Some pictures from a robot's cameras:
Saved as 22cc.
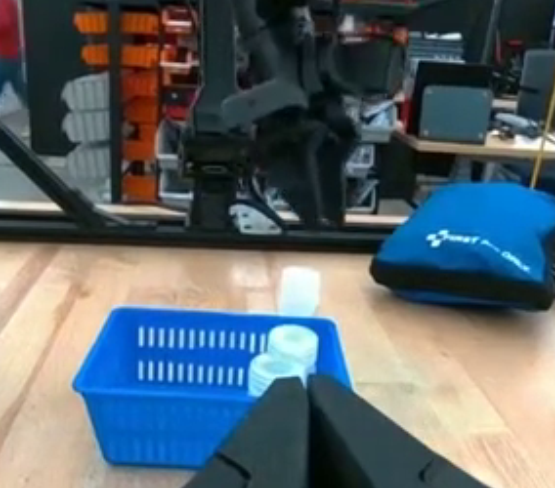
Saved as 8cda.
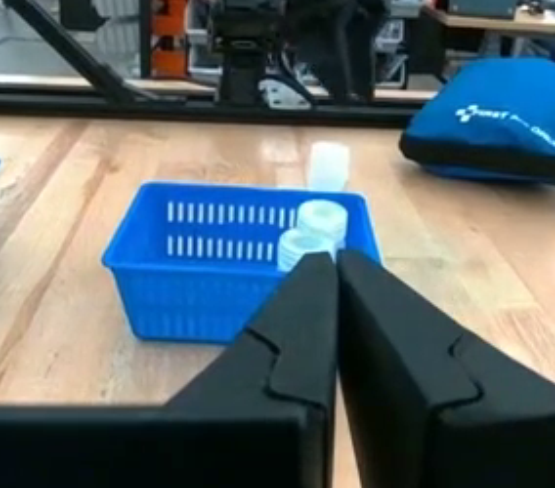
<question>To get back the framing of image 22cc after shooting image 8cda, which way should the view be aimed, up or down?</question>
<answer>up</answer>
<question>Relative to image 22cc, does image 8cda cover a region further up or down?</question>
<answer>down</answer>
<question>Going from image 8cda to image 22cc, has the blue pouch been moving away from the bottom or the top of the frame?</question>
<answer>the top</answer>
